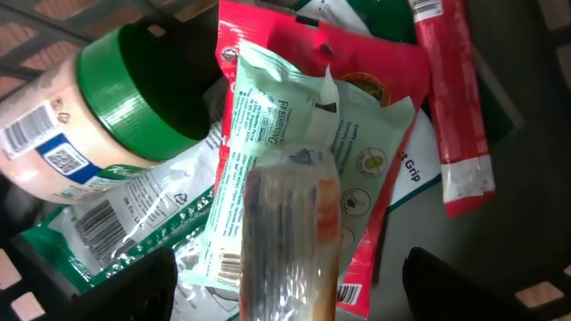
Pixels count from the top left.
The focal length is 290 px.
With scissors working up from the picture's bottom, which of the red packet at [379, 71] or the jar do they reach first?
=> the jar
To stop the jar from being pushed sideways into the red packet at [379, 71], which side of the jar should a stopper go on, right or left, as the camera sees it?
=> right
Switching sharp focus from the green-and-white packet at [116, 227] to the jar, should the focus distance move nearer or farther?
=> nearer
When rendering a z-buffer whose values increase with distance from the camera, which has the smaller value, the green-and-white packet at [116, 227] or the jar?
=> the jar
If the pale green packet at [277, 134] and the jar swapped places, on which side of the pale green packet at [277, 134] would the jar then be in the image, right or left?
=> right
To put the pale green packet at [277, 134] on the opposite side of the green-and-white packet at [116, 227] in the camera's view, should it be moved left or right?
=> left
